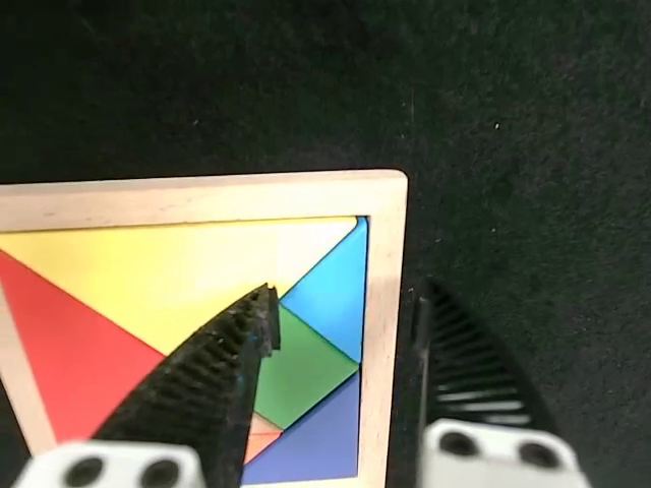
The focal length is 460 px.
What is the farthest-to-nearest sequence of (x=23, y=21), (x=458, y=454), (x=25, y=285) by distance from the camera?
(x=25, y=285) > (x=23, y=21) > (x=458, y=454)

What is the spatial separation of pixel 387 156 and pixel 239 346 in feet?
0.224

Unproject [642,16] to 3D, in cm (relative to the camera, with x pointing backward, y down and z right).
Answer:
(-12.8, -6.2, 9.1)

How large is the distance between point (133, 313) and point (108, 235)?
2.6 cm

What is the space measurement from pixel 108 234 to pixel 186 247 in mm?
21

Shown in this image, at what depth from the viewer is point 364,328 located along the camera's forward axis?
0.151 meters

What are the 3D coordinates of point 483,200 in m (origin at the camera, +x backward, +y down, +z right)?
(-0.144, -0.011, 0.051)

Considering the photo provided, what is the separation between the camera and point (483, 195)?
0.471ft

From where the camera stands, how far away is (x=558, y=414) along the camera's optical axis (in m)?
0.183

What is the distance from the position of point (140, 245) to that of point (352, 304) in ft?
0.216

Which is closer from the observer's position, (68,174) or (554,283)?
(68,174)

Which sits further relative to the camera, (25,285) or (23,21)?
(25,285)

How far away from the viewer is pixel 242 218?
13.1 cm

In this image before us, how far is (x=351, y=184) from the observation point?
131 mm

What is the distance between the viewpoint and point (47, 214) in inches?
4.90

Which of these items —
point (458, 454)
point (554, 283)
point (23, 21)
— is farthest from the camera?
point (554, 283)

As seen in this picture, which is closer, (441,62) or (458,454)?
(458,454)

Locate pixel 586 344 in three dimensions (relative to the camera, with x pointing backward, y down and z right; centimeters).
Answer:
(-17.0, 3.9, 9.8)

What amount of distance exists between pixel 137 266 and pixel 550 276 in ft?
0.437

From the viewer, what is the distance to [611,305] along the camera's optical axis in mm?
165

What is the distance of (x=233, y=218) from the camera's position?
5.15 inches

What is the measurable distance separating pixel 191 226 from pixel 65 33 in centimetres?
5.6

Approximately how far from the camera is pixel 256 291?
0.437 ft
